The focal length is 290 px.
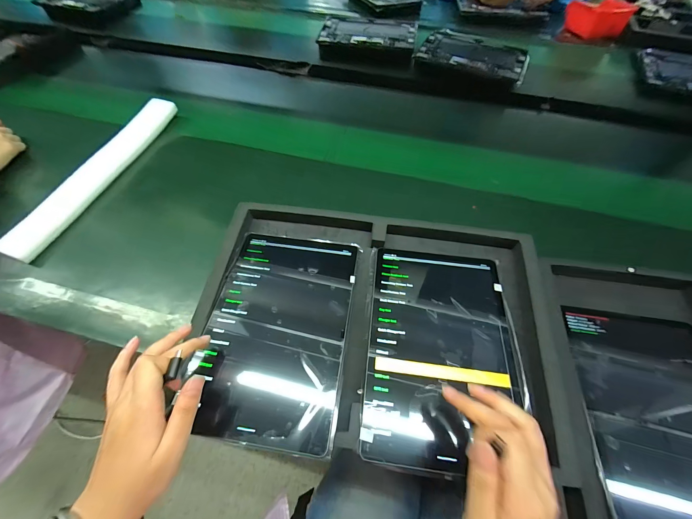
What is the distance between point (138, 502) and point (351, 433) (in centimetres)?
18.2

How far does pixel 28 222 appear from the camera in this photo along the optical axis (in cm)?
44.9

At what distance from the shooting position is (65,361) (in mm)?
655

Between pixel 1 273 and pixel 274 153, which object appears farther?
pixel 274 153

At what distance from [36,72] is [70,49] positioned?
0.339 feet

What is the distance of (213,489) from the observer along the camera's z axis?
87.8 cm

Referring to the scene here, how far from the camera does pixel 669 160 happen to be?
2.941ft

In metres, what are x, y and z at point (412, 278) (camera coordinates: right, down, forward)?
(0.089, 0.026, 0.390)

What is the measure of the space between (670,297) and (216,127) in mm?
813

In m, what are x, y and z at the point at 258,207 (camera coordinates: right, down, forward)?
(-0.133, -0.079, 0.443)

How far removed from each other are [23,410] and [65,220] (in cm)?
43.9

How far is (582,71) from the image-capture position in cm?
82.3

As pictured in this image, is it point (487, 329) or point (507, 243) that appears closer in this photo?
point (487, 329)

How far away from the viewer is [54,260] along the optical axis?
0.449 m

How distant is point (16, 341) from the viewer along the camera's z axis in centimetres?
60.5

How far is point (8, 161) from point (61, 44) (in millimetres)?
464

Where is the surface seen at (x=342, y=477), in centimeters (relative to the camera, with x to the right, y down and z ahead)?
(-0.5, 33.7, 45.0)

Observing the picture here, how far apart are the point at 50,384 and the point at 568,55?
153.6 cm

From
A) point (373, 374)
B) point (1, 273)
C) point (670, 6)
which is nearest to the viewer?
point (373, 374)

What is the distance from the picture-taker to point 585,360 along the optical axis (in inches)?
13.46

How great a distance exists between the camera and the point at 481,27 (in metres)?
0.932

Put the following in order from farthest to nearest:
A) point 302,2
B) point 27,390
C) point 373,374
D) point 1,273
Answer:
point 302,2 > point 27,390 > point 1,273 > point 373,374

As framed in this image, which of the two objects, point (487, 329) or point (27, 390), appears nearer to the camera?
point (487, 329)
